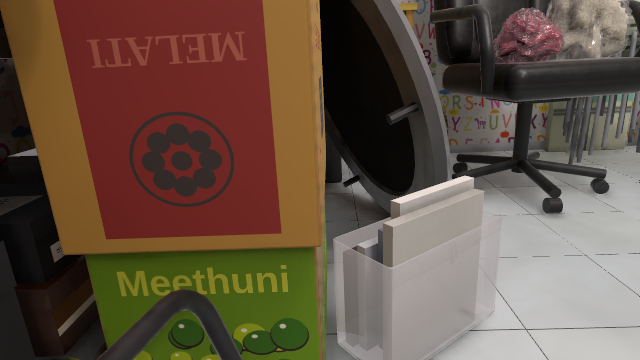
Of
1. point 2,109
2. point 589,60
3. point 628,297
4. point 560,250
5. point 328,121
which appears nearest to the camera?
point 628,297

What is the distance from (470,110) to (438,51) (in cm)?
65.2

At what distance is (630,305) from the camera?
0.864 m

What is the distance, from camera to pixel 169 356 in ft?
2.038

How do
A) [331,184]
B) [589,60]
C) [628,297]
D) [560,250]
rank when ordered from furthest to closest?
1. [331,184]
2. [589,60]
3. [560,250]
4. [628,297]

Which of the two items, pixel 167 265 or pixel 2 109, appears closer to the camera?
pixel 167 265

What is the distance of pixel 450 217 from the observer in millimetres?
700

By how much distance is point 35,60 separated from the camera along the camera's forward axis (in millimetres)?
457

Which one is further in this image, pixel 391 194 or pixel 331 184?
pixel 331 184

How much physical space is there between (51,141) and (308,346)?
1.489ft

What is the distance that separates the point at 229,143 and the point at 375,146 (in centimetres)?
84.8

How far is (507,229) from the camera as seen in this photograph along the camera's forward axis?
126.7 cm

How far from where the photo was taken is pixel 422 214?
25.70 inches

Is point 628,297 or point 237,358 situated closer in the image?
point 237,358

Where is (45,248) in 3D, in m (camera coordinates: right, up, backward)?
(-0.421, -0.105, -0.605)

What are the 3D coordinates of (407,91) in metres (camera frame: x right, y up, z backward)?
(0.192, 0.195, -0.867)

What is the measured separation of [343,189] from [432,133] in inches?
35.69

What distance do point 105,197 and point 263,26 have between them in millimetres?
293

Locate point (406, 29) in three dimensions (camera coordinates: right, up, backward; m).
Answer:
(0.173, 0.302, -0.790)

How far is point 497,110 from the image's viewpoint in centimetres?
221.6

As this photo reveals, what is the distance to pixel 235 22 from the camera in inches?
17.32

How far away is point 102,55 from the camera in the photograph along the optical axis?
453mm

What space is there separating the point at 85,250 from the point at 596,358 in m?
0.873
